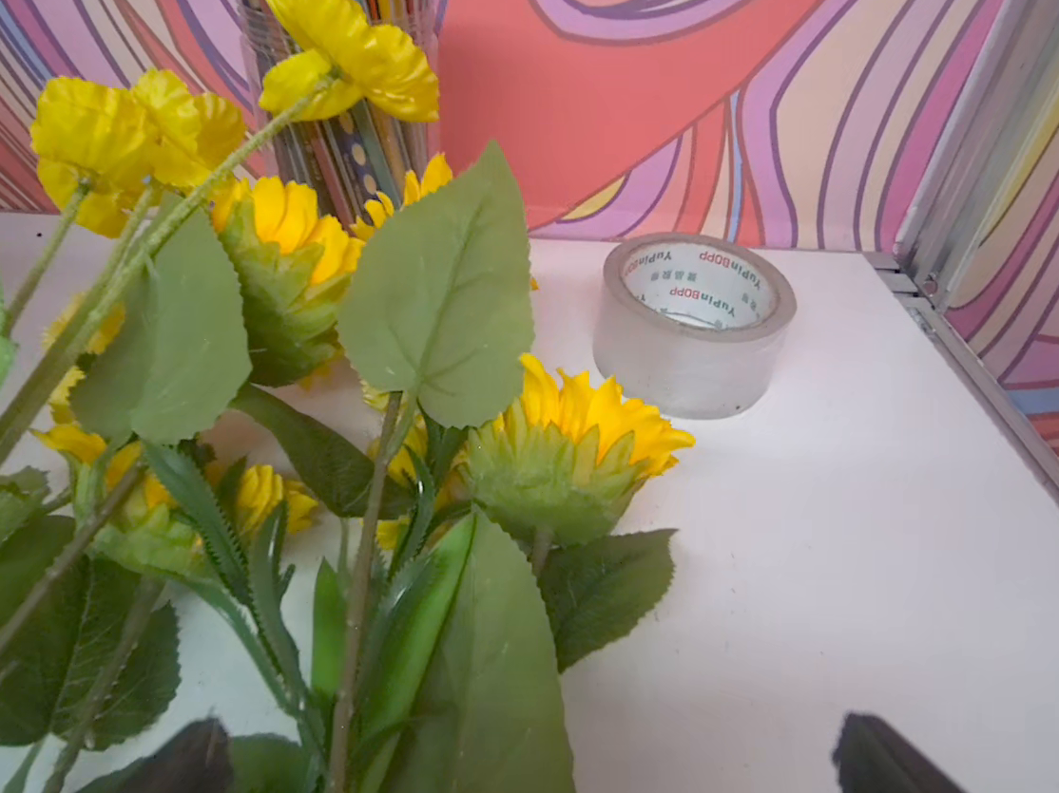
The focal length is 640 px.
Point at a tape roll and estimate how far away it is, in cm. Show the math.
Location: (693, 334)
Endpoints: (601, 297), (778, 356)
Apparent size = sqrt((778 - 601)^2 + (356 - 297)^2) = 187 px
Real size ≈ 9.0 cm
Depth = focal length * real size / apparent size = 640 * 9.0 / 187 = 30.8 cm
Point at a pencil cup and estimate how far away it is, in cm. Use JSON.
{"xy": [412, 8], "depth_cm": 26.8}
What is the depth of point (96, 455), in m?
0.194
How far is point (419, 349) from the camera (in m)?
0.233
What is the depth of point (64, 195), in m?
0.242
